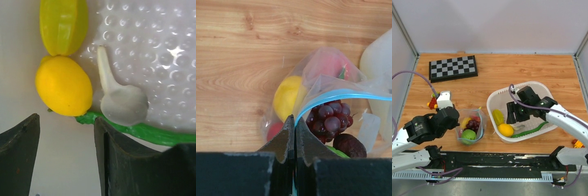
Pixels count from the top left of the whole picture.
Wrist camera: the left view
Is the green chili at (163,132) leftwards compared to the claw?
(a) Yes (b) No

b

Does the ray from the fingers go within 0.01 m of the yellow lemon at (64,85)?
(a) No (b) Yes

a

Along the direction of approach, how far does the yellow-green fruit at (64,24) lie ahead of the tips?
(a) 0.100 m (b) 0.192 m

a

What lateral offset do the fingertips have to make up to be aligned with the yellow-green fruit at (64,24)?

left 0.004 m

